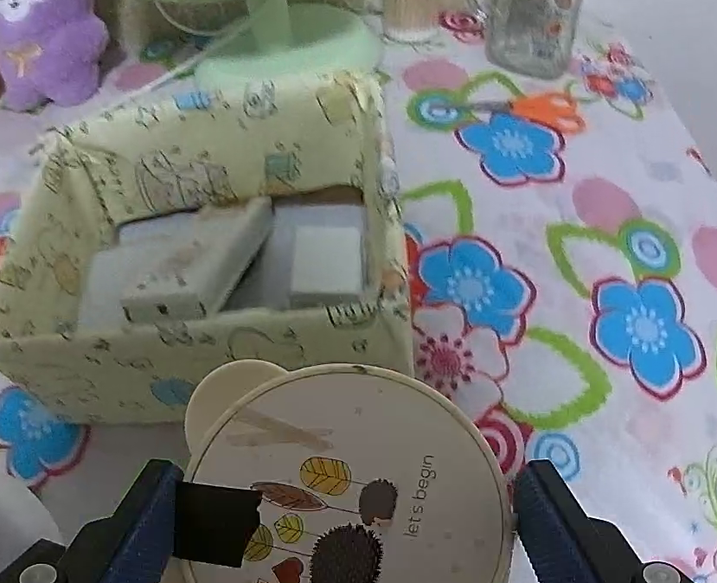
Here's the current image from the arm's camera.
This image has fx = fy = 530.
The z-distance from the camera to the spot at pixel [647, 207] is 347 mm.
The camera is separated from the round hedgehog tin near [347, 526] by 105 mm.
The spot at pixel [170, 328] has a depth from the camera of 191 mm.
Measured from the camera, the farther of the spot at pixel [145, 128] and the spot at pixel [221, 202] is the spot at pixel [221, 202].
